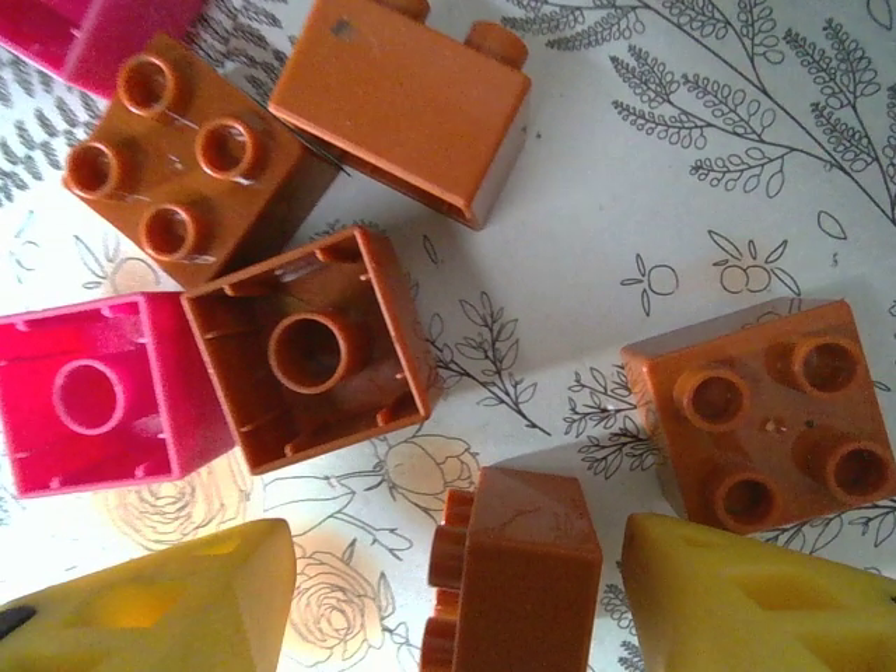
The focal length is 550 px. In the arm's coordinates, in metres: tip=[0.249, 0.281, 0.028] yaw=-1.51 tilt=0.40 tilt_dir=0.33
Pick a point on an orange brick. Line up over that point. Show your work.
Orange brick: at (511, 560)
Spot straight below the gripper: (459, 543)
Gap right in the picture ~ 0.008 m
Gap up in the picture ~ 0.005 m (as if seen from straight overhead; perspective puts the point's pixel below the landing spot)
Picture right, in the arm's axes = (cos(yaw), sin(yaw)) = (cos(-1.51), sin(-1.51)) = (0.061, -0.998)
Picture up, in the arm's axes = (-sin(yaw), cos(yaw)) = (0.998, 0.061)
Move = gap right * picture right + gap up * picture up = 0.008 * (0.061, -0.998) + 0.005 * (0.998, 0.061) = (0.005, -0.008) m
Goal = tip + move = (0.249, 0.281) + (0.005, -0.008) = (0.254, 0.273) m
Length of the move = sqrt(0.005**2 + (-0.008)**2) = 0.009 m
Already lined up (within 0.02 m)? 0.009 < 0.02, so yes
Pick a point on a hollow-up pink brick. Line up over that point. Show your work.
Hollow-up pink brick: at (98, 406)
Spot straight below the gripper: (459, 543)
Gap right in the picture ~ -0.065 m
Gap up in the picture ~ 0.023 m
Picture right, in the arm's axes = (cos(yaw), sin(yaw)) = (cos(-1.51), sin(-1.51)) = (0.061, -0.998)
Picture up, in the arm's axes = (-sin(yaw), cos(yaw)) = (0.998, 0.061)
Move = gap right * picture right + gap up * picture up = -0.065 * (0.061, -0.998) + 0.023 * (0.998, 0.061) = (0.019, 0.066) m
Goal = tip + move = (0.249, 0.281) + (0.019, 0.066) = (0.268, 0.347) m
Length of the move = sqrt(0.019**2 + 0.066**2) = 0.069 m
Already lined up (within 0.02 m)? 0.069 >= 0.02, so no
